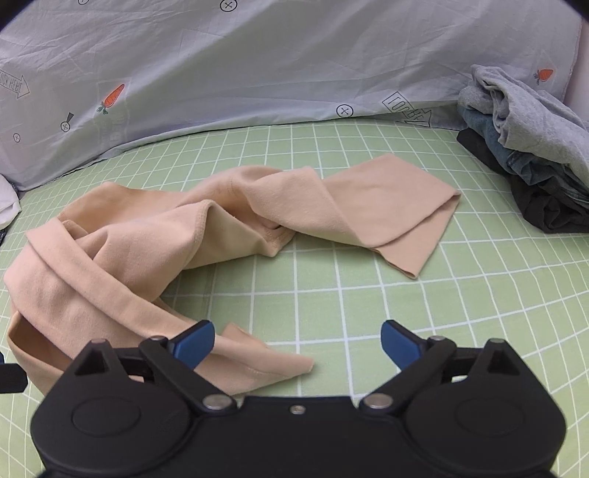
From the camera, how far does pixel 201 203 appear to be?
0.176m

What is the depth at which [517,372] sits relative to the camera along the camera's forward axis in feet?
0.194

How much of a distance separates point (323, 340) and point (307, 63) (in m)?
0.430

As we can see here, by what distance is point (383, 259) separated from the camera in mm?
254

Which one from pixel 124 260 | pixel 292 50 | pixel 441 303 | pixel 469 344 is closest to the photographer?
pixel 124 260

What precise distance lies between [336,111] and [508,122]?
30.0 centimetres

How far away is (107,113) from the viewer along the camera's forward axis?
37.3 cm

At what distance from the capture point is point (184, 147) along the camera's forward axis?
42.4 cm

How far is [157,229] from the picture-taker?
17.2 cm

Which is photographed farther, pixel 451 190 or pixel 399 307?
pixel 451 190

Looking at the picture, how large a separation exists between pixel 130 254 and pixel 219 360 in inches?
3.82

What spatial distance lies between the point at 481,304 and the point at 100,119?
66.2 centimetres

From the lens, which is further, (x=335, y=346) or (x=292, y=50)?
(x=292, y=50)

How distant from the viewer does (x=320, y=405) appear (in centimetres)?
5.5

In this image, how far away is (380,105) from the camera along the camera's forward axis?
0.412 meters

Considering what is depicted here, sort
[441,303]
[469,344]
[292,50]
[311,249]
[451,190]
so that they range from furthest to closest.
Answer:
1. [292,50]
2. [451,190]
3. [311,249]
4. [441,303]
5. [469,344]

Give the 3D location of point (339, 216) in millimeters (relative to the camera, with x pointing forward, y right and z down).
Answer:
(237, 35, -34)

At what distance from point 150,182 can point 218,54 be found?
0.794 feet

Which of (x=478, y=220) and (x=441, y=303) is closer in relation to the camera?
(x=441, y=303)

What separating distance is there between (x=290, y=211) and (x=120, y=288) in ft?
0.503

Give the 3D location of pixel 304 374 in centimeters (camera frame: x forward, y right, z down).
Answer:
(19.0, 0.3, 8.9)

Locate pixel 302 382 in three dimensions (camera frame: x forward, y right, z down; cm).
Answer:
(18.6, 0.1, 9.4)

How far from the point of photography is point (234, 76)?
393mm
